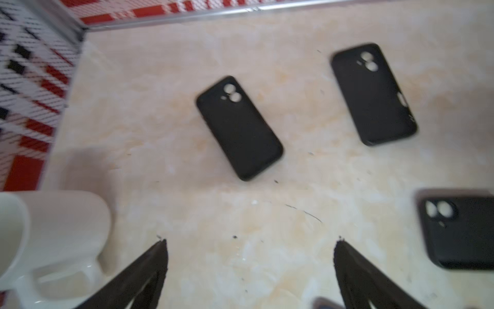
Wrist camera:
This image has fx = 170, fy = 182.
Which direction, right or left, takes the gripper closer to the black phone case near <448, 252>?
=> Right.
If the white cup were picked up and set down at the black phone case near <448, 252>, which way would it have moved across the image: left or right?
=> Right.
